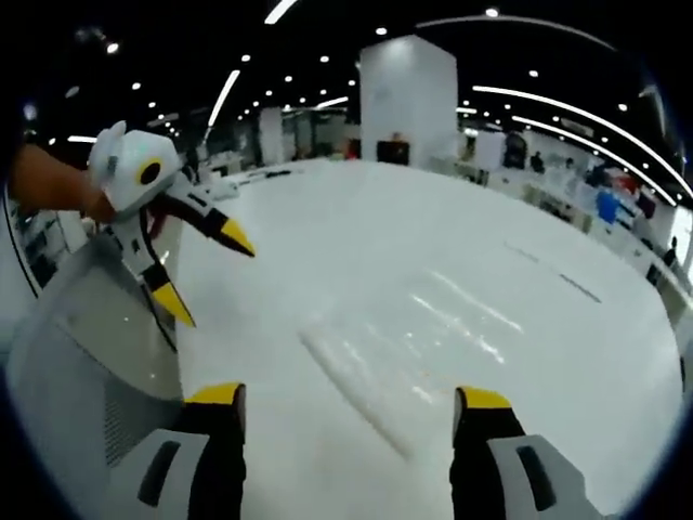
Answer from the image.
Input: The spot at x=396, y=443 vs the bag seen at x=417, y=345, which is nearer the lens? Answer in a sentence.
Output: Of the bag seen at x=417, y=345 and the spot at x=396, y=443, the one nearer the lens is the spot at x=396, y=443.
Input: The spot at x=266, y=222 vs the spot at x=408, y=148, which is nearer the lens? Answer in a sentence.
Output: Of the spot at x=408, y=148 and the spot at x=266, y=222, the one nearer the lens is the spot at x=266, y=222.
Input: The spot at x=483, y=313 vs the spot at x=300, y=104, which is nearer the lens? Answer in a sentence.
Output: Of the spot at x=300, y=104 and the spot at x=483, y=313, the one nearer the lens is the spot at x=483, y=313.
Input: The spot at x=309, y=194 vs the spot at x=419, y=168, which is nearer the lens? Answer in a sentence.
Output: Of the spot at x=419, y=168 and the spot at x=309, y=194, the one nearer the lens is the spot at x=309, y=194.
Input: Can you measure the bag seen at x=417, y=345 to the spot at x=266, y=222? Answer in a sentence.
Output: In the real scene, the bag seen at x=417, y=345 and the spot at x=266, y=222 are separated by 0.420 metres, point to point.
